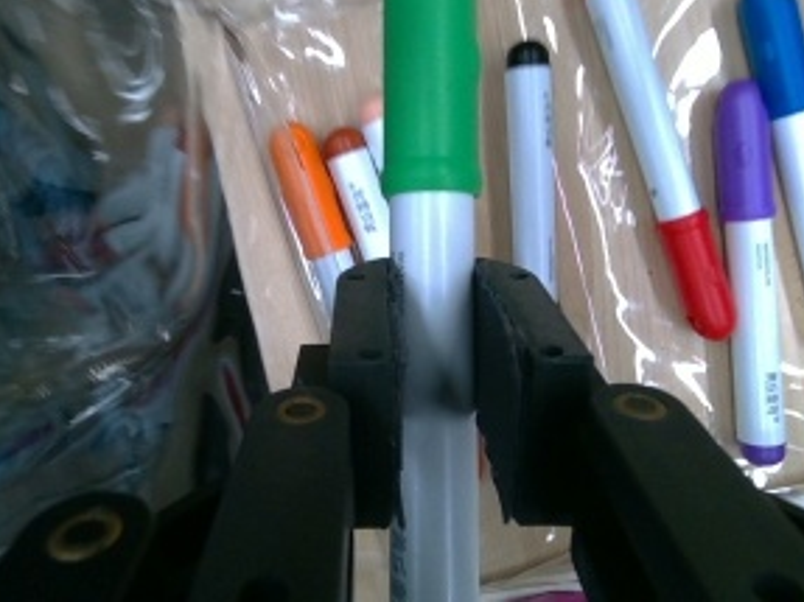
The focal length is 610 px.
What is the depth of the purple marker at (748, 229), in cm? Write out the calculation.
Physical size ≈ 13.4 cm
Opposite edges: (738, 82), (766, 464)
Size in pixels = √((766 - 738)² + (464 - 82)²) = 383 px
Distance = focal length × physical size / size in pixels = 610 × 13.4 / 383 = 21.3 cm
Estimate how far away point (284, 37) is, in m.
0.21
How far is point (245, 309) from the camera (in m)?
0.23
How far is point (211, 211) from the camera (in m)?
0.23
